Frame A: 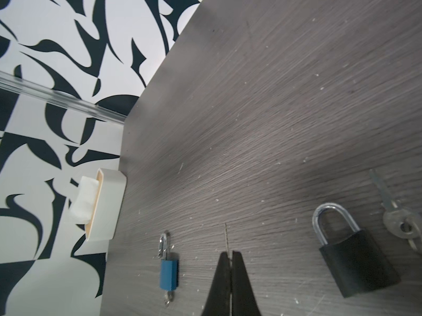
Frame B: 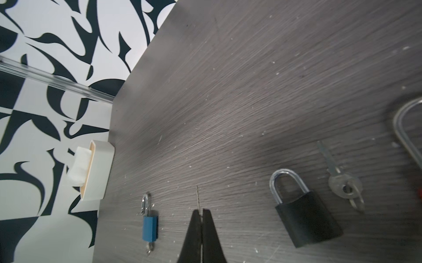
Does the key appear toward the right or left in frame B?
right
